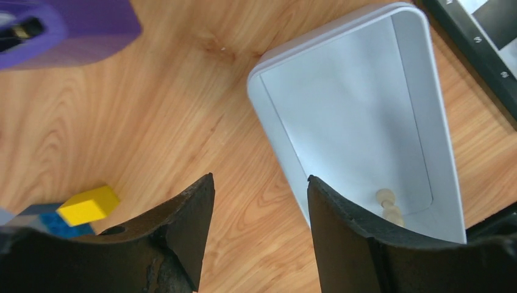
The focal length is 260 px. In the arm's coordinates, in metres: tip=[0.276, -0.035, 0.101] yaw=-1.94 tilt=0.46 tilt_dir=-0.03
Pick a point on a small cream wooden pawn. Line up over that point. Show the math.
Small cream wooden pawn: at (392, 213)
Where the gripper would land: (275, 129)
Gap right in the image ≈ 0.112 m
Gap up in the image ≈ -0.079 m
Image right, in the arm's axes = (cos(yaw), sin(yaw)) = (cos(-1.94), sin(-1.94)) = (-0.361, -0.933)
Image up, in the arm's axes = (-sin(yaw), cos(yaw)) = (0.933, -0.361)
Move = gap right * image right + gap up * image up = 0.112 * (-0.361, -0.933) + (-0.079) * (0.933, -0.361) = (-0.114, -0.076) m
Goal = tip + move = (0.276, -0.035) + (-0.114, -0.076) = (0.162, -0.111) m
Length of the move = sqrt((-0.114)^2 + (-0.076)^2) = 0.137 m
Lined up before moving (within 0.02 m)? 0.137 >= 0.02, so no
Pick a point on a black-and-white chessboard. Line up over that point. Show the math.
Black-and-white chessboard: at (478, 21)
Where the gripper would land: (275, 129)
Gap right in the image ≈ 0.122 m
Gap up in the image ≈ 0.083 m
Image right, in the arm's axes = (cos(yaw), sin(yaw)) = (cos(-1.94), sin(-1.94)) = (-0.361, -0.933)
Image up, in the arm's axes = (-sin(yaw), cos(yaw)) = (0.933, -0.361)
Move = gap right * image right + gap up * image up = 0.122 * (-0.361, -0.933) + 0.083 * (0.933, -0.361) = (0.033, -0.144) m
Goal = tip + move = (0.276, -0.035) + (0.033, -0.144) = (0.309, -0.179) m
Length of the move = sqrt(0.033^2 + (-0.144)^2) = 0.148 m
Lined up before moving (within 0.02 m)? 0.148 >= 0.02, so no
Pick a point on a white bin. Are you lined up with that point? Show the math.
White bin: at (345, 93)
Where the gripper would land: (275, 129)
Gap right in the image ≈ 0.052 m
Gap up in the image ≈ 0.031 m
Image right, in the arm's axes = (cos(yaw), sin(yaw)) = (cos(-1.94), sin(-1.94)) = (-0.361, -0.933)
Image up, in the arm's axes = (-sin(yaw), cos(yaw)) = (0.933, -0.361)
Move = gap right * image right + gap up * image up = 0.052 * (-0.361, -0.933) + 0.031 * (0.933, -0.361) = (0.010, -0.060) m
Goal = tip + move = (0.276, -0.035) + (0.010, -0.060) = (0.286, -0.095) m
Length of the move = sqrt(0.010^2 + (-0.060)^2) = 0.061 m
Lined up (within 0.02 m)? 0.061 >= 0.02, so no
